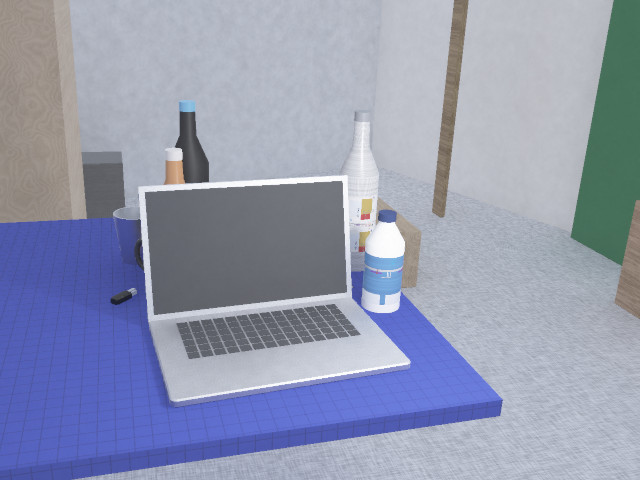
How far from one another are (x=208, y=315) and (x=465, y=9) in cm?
309.2

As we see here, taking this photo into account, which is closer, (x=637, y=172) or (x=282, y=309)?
(x=282, y=309)

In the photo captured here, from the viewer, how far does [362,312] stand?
111.8 cm

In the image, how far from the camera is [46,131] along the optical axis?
6.684 ft

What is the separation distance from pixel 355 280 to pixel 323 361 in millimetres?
325

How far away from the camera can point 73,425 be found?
2.700 feet

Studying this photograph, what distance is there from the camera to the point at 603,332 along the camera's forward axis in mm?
2767

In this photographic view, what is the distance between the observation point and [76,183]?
8.069ft

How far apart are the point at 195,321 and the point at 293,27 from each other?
3776mm

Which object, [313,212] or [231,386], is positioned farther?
[313,212]

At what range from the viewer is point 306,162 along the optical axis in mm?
4916

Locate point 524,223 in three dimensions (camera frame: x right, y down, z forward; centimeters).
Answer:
(121.9, -9.8, 405.5)

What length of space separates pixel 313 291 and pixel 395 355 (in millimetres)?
213

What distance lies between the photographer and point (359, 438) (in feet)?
6.71

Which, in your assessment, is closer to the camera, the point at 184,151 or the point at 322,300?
the point at 322,300

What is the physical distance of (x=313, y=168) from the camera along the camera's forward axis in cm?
497.1

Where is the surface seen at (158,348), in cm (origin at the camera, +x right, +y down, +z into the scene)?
(-23.3, 15.6, 98.0)
